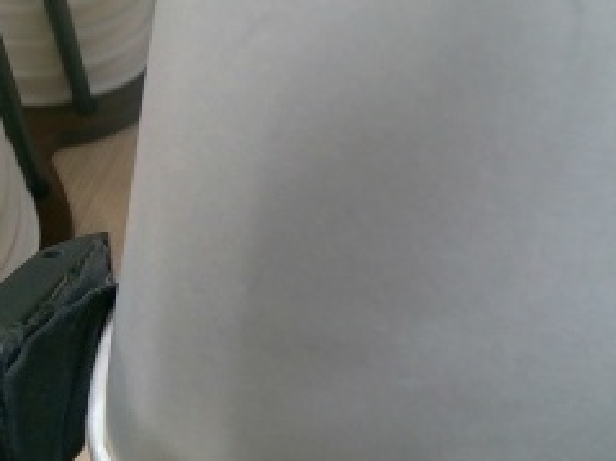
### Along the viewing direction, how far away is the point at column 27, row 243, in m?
0.167

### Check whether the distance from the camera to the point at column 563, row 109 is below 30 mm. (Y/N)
N.

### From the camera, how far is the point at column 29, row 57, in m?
0.178

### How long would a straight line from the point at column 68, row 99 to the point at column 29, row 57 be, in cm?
2.3

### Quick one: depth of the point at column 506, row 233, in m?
0.044

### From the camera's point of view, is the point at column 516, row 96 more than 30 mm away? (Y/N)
Y.

